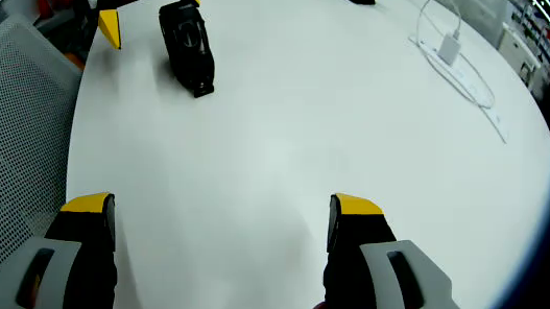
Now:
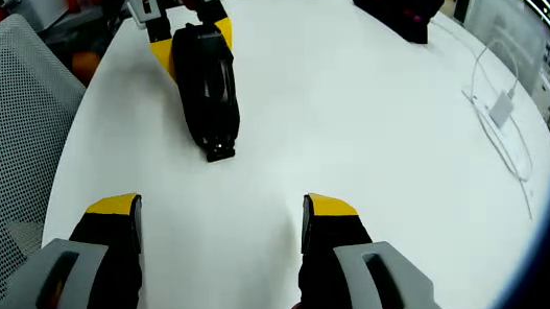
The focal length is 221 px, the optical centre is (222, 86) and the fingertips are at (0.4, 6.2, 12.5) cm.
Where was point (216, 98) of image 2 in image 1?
[196, 48]
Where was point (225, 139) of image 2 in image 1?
[205, 78]
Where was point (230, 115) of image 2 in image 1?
[206, 61]
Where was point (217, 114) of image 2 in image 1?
[197, 61]
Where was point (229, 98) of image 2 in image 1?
[205, 48]
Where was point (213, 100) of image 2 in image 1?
[194, 49]
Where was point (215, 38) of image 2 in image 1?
[191, 8]
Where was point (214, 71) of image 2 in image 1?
[193, 29]
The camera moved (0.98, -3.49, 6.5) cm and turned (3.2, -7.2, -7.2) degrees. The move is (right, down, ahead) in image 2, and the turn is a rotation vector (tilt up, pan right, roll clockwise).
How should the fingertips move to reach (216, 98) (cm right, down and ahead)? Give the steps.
Same point in image 1: (196, 48)
Lens distortion: small
Corrected for the turn = (196, 48) rotated by (-3.2, 7.2, 7.2) degrees = (228, 60)
Parallax in y = 60 − 98 = -38 px
Pixels from centre = 60 − 86 = -26 px
Depth = (focal length × move down − pixels from centre × move ahead) ÷ parallax = (221 × (-3.49) − (-26) × 6.5) ÷ (-38) = (-771.29 − (-169)) ÷ (-38) = -602.29 ÷ (-38) = 15.8 cm
Right of the camera = (x − centre x) × depth ÷ focal length = (216 − 222) × 15.8 ÷ 221 = -0.4 cm
Down from the camera = (y − centre y) × depth ÷ focal length = (98 − 86) × 15.8 ÷ 221 = 0.9 cm
From the fingertips = (right, down, depth) − fingertips = (-0.4, 0.9, 15.8) − (0.4, 6.2, 12.5) = (-0.8, -5.3, 3.3) cm
Between the fingers? no
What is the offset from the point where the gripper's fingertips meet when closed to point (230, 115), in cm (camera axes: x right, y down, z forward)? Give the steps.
Same point in image 1: (206, 61)
Lens distortion: small
Corrected for the turn = (206, 61) rotated by (-3.2, 7.2, 7.2) degrees = (236, 73)
Parallax in y = 73 − 115 = -42 px
Pixels from centre = 73 − 86 = -13 px
Depth = (focal length × move down − pixels from centre × move ahead) ÷ parallax = (221 × (-3.49) − (-13) × 6.5) ÷ (-42) = (-771.29 − (-84.5)) ÷ (-42) = -686.79 ÷ (-42) = 16.4 cm
Right of the camera = (x − centre x) × depth ÷ focal length = (230 − 222) × 16.4 ÷ 221 = 0.6 cm
Down from the camera = (y − centre y) × depth ÷ focal length = (115 − 86) × 16.4 ÷ 221 = 2.2 cm
From the fingertips = (right, down, depth) − fingertips = (0.6, 2.2, 16.4) − (0.4, 6.2, 12.5) = (0.2, -4.0, 3.9) cm
Between the fingers? no
